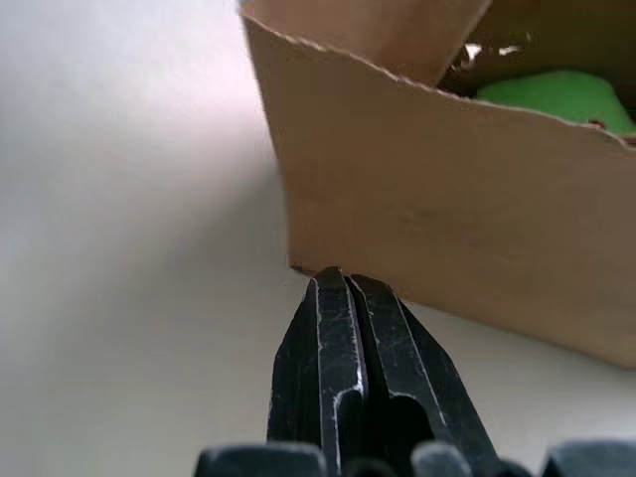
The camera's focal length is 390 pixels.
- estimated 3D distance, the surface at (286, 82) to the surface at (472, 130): 3.2 centimeters
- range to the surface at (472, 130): 6.4 centimeters
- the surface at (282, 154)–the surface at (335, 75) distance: 2.8 centimeters
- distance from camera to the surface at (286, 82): 6.7 centimeters
